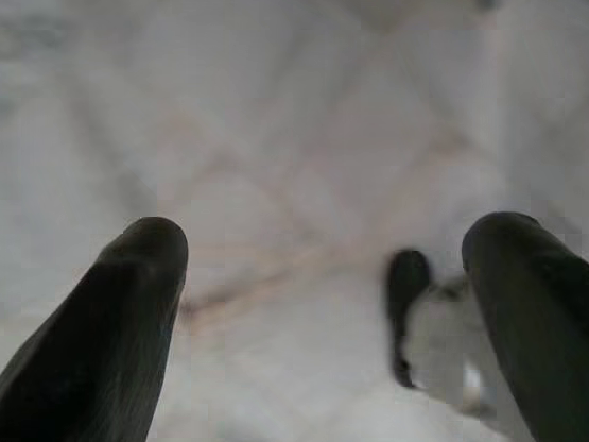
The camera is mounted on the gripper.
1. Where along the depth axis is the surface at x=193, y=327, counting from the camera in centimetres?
roughly 63 centimetres
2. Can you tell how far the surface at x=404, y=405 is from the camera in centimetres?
roughly 61 centimetres
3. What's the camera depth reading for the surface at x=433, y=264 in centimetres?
roughly 61 centimetres
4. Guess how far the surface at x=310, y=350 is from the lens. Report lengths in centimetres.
roughly 62 centimetres
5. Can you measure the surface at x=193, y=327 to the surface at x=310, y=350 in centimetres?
roughly 17 centimetres
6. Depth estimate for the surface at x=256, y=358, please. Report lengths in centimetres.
roughly 62 centimetres
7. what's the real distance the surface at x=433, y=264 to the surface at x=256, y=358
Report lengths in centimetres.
roughly 28 centimetres
